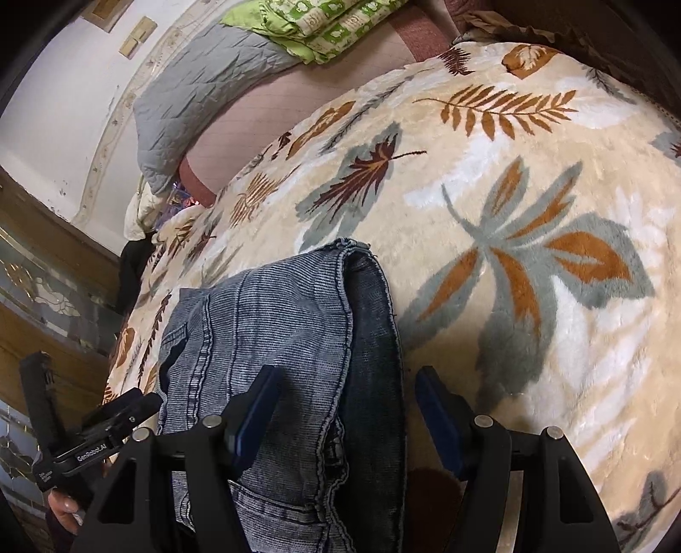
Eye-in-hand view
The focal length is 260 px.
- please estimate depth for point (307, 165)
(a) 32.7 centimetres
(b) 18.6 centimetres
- (a) 32.7 centimetres
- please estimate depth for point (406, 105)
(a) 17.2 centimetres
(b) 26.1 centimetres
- (b) 26.1 centimetres
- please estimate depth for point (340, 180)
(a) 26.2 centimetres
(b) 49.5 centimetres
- (a) 26.2 centimetres
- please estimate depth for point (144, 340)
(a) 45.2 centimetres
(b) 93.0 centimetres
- (a) 45.2 centimetres
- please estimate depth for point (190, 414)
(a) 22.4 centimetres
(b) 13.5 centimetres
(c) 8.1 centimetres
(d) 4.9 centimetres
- (b) 13.5 centimetres
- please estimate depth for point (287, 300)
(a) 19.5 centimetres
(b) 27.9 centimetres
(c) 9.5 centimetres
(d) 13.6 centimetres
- (d) 13.6 centimetres
